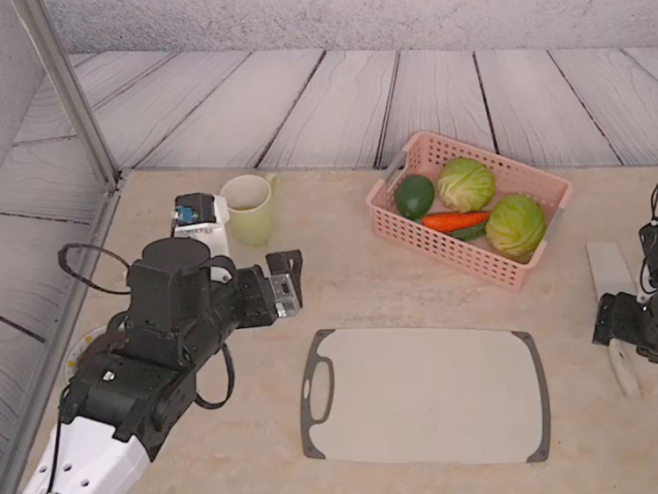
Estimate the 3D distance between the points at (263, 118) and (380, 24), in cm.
28.6
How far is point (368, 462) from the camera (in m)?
0.880
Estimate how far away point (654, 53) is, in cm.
108.3
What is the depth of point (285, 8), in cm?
102.2
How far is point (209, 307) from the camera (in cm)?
58.9
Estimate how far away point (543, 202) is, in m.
1.155
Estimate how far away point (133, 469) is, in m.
0.495
